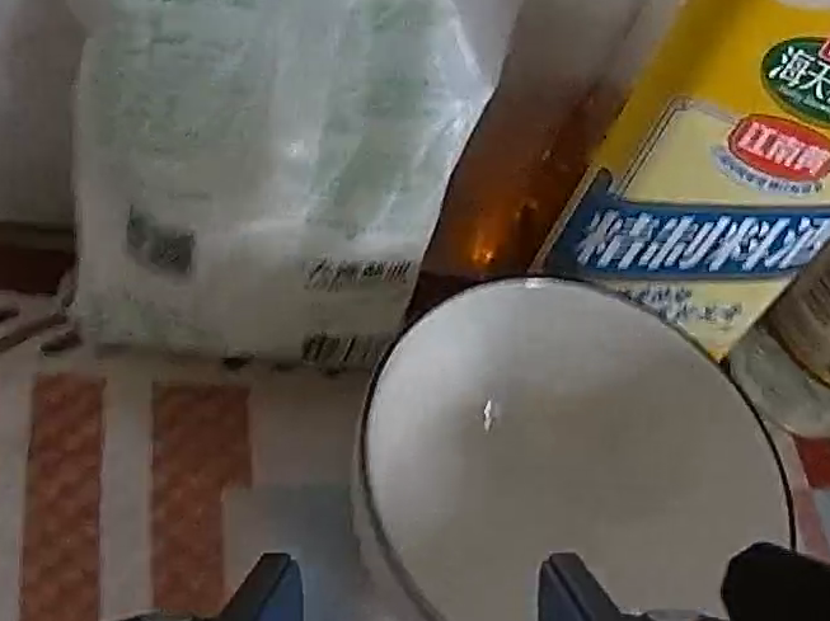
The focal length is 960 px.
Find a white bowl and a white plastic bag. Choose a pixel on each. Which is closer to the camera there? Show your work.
White bowl: pixel (540, 415), depth ≈ 25.8 cm
White plastic bag: pixel (292, 9), depth ≈ 21.8 cm
Depths: 21.8 < 25.8
Answer: white plastic bag
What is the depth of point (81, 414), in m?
0.256
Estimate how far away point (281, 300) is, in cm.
25.2
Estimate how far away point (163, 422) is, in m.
0.262
